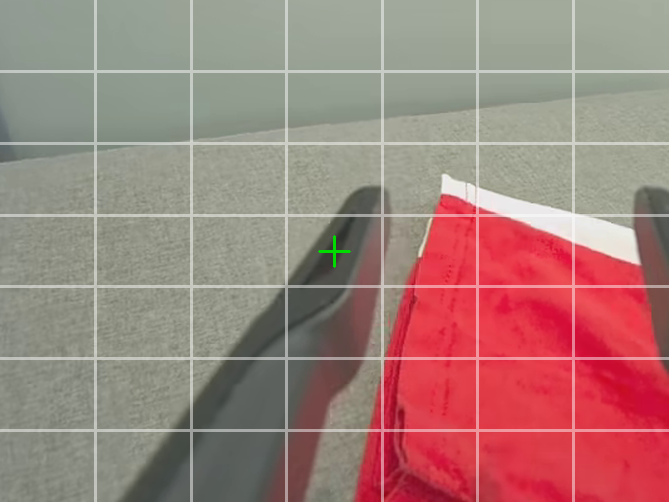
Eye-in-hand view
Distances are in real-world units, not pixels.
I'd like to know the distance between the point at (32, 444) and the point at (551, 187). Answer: 23.7 cm
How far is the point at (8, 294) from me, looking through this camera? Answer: 24.9 cm
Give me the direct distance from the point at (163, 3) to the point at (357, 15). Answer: 16.5 cm
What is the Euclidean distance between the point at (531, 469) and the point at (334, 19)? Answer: 48.0 cm
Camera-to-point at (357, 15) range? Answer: 57.0 cm
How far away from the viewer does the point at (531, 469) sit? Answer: 18.8 cm
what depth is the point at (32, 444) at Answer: 21.4 cm
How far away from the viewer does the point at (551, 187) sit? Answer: 30.5 cm
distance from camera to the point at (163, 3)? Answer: 52.6 cm
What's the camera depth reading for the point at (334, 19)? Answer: 56.9 cm
